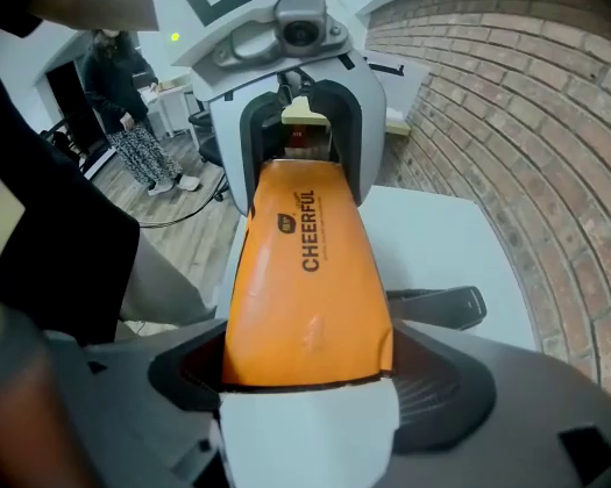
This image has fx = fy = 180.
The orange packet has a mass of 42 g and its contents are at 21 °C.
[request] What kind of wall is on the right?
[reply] The wall on the right is made of brick.
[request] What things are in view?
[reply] In view are an orange packet, robot gripper parts, a white table, a dark flat object, a brick wall and a person standing on a wooden floor.
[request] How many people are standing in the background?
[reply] One person is standing in the background.
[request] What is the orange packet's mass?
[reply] 42 g
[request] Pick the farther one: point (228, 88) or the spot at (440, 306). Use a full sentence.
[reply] Comparing point (228, 88) with the spot at (440, 306), the object at greater depth is the spot at (440, 306).
